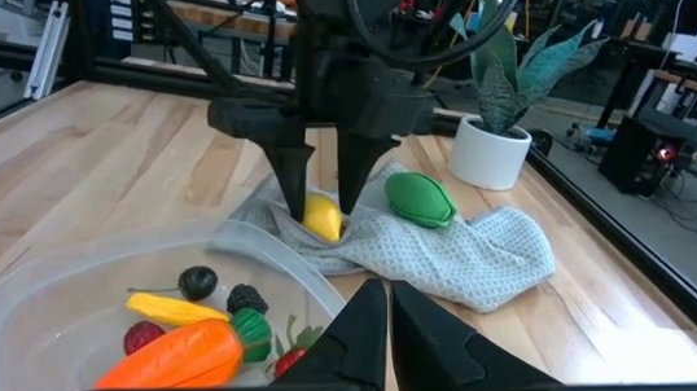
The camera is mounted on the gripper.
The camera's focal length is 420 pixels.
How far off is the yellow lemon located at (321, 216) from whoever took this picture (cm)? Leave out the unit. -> 37.1
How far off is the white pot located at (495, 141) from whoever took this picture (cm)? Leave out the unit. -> 54.5
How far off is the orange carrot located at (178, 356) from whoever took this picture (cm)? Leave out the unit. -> 19.6
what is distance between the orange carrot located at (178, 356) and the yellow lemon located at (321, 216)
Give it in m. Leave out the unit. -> 0.195
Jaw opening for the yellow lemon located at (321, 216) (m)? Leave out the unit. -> 0.035
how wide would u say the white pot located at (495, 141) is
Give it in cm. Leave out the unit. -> 9.5
